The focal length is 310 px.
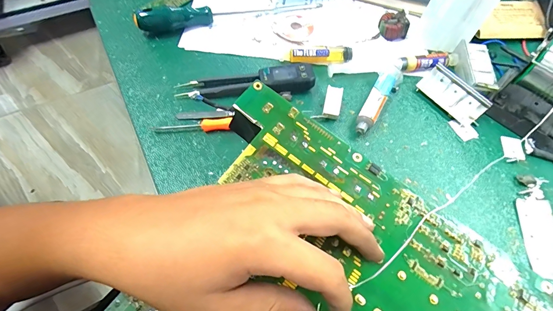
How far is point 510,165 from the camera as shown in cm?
30.8

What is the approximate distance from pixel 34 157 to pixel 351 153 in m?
1.34

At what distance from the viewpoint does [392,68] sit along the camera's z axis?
349 mm

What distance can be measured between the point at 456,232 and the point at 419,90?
18.4 cm

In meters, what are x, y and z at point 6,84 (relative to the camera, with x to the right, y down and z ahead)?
(-1.202, -0.315, 1.364)

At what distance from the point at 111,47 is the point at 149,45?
0.137 ft

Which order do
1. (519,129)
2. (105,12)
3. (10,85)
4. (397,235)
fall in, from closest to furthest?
(397,235), (519,129), (105,12), (10,85)

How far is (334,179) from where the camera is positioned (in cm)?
22.8

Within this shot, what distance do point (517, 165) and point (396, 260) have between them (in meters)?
0.20

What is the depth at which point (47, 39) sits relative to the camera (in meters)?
1.45

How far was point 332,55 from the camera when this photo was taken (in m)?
0.36

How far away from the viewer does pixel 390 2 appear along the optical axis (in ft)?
1.45

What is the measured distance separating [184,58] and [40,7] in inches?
57.55

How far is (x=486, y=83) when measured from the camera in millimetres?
338

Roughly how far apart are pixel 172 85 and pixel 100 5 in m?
0.18

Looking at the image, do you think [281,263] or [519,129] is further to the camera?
[519,129]

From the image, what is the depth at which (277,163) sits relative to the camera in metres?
0.23

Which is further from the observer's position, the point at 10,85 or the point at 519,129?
the point at 10,85

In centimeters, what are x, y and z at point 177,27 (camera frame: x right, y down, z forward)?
(-11.8, -15.2, 36.4)

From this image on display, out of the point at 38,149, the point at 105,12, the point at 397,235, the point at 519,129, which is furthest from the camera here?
the point at 38,149

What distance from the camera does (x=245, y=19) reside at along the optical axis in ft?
1.28

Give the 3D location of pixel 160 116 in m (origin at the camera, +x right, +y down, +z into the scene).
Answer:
(-0.119, -0.040, 0.314)

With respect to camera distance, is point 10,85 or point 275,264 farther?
point 10,85
